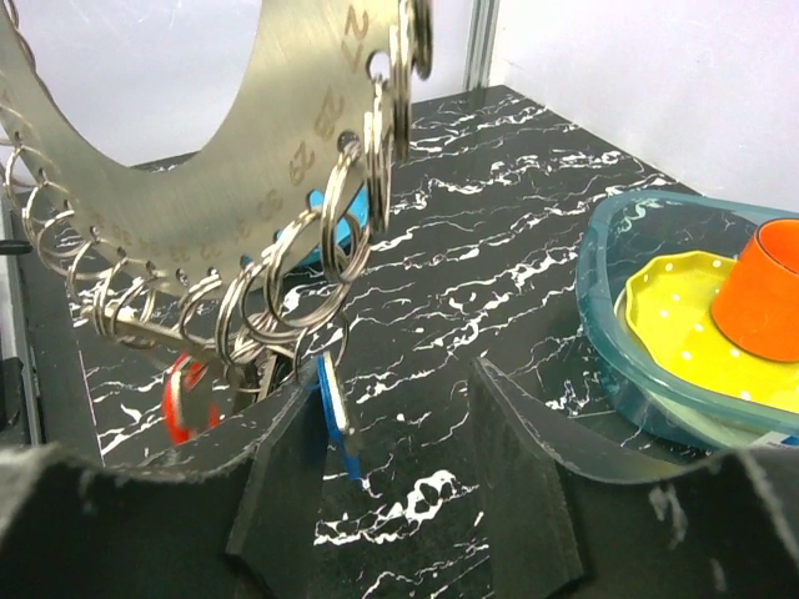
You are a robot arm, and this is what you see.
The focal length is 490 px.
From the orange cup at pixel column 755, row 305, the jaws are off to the left as seen in the photo.
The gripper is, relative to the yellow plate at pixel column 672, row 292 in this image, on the left.
